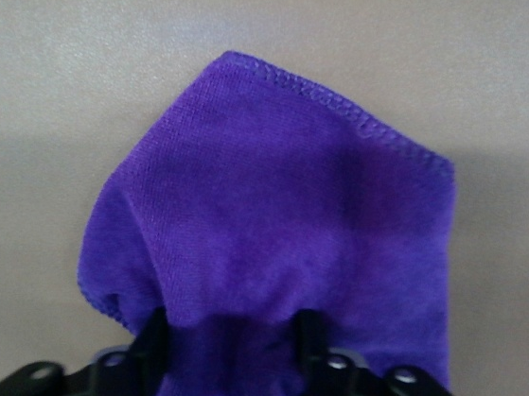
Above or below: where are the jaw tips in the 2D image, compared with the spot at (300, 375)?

above

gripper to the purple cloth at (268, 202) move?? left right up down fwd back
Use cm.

right by 1.3 / up by 6.0 / back by 2.5

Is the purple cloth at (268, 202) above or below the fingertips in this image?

above

